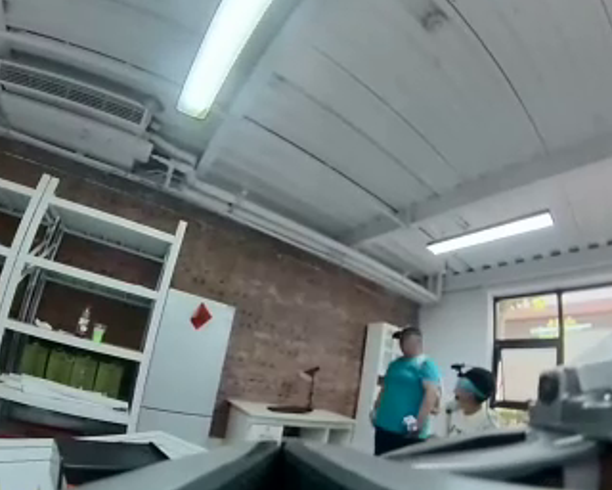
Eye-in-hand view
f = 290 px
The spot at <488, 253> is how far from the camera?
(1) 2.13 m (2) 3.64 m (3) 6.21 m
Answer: 2
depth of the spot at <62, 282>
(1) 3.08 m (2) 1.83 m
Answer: 2
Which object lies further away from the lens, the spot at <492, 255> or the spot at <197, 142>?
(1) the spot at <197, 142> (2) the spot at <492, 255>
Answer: 2
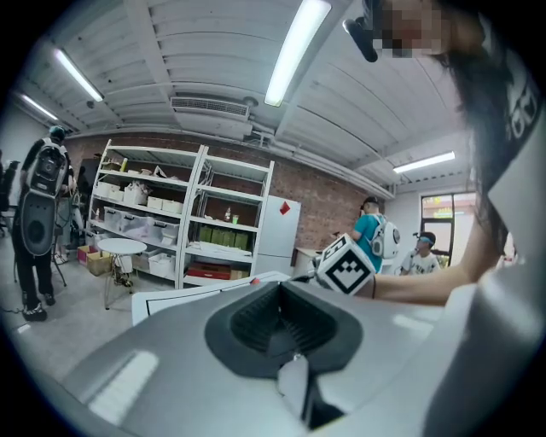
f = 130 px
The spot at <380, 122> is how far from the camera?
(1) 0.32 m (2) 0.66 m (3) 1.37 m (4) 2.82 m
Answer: 3
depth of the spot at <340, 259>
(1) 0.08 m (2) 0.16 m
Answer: 2
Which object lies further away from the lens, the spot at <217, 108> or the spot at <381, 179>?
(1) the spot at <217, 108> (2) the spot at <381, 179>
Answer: 2
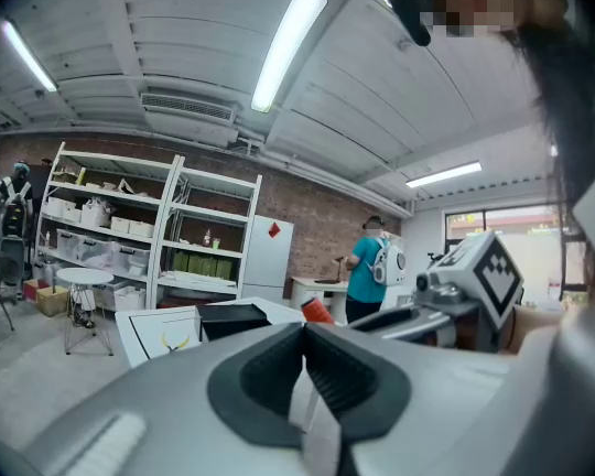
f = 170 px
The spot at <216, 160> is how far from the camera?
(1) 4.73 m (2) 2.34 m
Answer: 2
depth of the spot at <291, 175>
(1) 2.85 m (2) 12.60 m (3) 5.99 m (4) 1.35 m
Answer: 1
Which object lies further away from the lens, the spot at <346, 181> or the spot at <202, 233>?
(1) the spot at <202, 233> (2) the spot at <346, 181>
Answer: 2
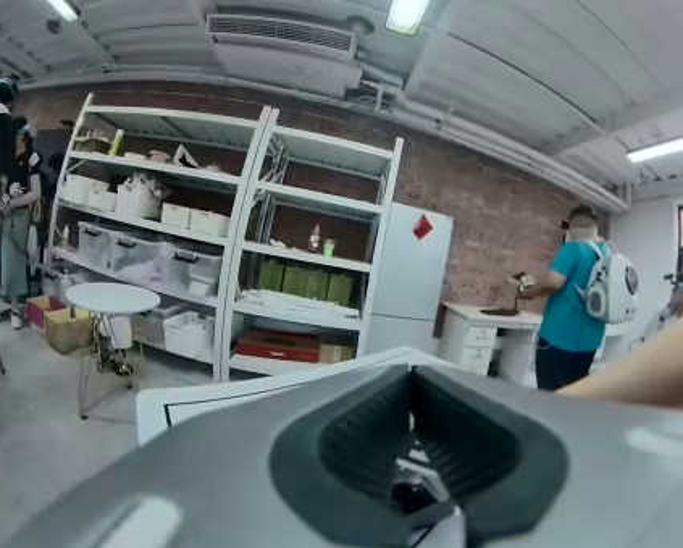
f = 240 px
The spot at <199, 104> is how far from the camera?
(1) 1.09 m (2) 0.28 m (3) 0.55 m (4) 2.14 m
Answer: 4
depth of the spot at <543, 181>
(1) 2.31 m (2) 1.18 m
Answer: 1
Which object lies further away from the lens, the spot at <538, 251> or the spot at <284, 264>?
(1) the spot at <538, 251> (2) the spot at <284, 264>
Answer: 1
